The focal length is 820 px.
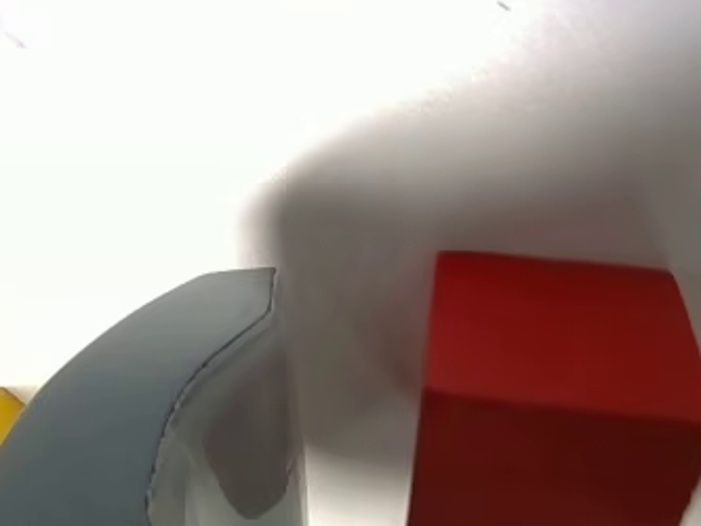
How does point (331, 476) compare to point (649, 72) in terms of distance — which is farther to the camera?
point (331, 476)

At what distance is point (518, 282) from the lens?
140mm

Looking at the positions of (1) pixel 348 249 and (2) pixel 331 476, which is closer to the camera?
(1) pixel 348 249

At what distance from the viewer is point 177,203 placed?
15.0 centimetres

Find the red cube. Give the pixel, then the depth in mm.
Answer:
(561, 428), 115 mm

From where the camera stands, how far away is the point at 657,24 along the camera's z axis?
126 millimetres

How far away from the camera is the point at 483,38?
0.129 m

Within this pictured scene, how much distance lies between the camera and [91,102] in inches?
5.60

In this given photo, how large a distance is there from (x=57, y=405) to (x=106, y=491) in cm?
1.7

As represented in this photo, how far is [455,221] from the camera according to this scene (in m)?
0.145

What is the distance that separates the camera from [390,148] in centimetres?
14.0

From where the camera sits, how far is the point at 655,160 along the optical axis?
5.35 inches

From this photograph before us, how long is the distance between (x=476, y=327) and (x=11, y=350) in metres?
0.105

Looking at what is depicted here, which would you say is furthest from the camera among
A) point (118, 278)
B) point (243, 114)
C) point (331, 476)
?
point (331, 476)

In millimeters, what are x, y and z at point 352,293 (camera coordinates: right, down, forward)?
(0, 6, 156)

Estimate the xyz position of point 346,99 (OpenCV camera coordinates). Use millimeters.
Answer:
(-1, -26, 137)

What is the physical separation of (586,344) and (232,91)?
0.069 metres

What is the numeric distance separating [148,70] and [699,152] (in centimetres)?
8.9
